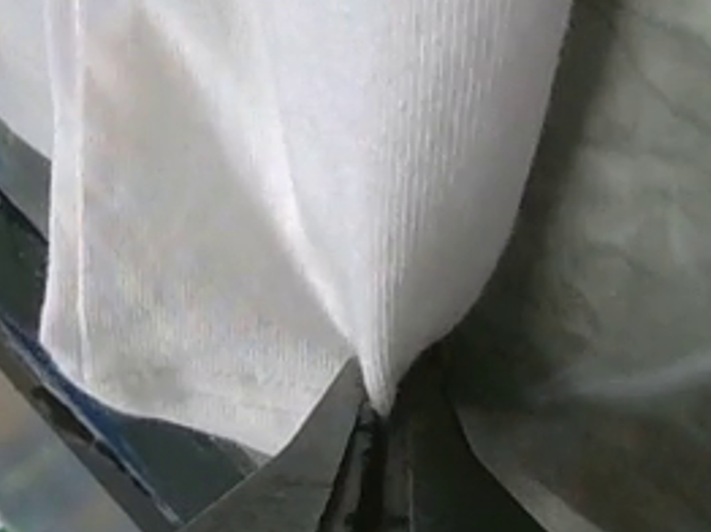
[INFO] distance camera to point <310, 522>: 88 millimetres
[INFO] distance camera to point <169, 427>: 261 millimetres
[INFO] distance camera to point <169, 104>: 150 millimetres
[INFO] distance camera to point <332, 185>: 120 millimetres
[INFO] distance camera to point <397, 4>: 95 millimetres
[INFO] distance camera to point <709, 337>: 101 millimetres
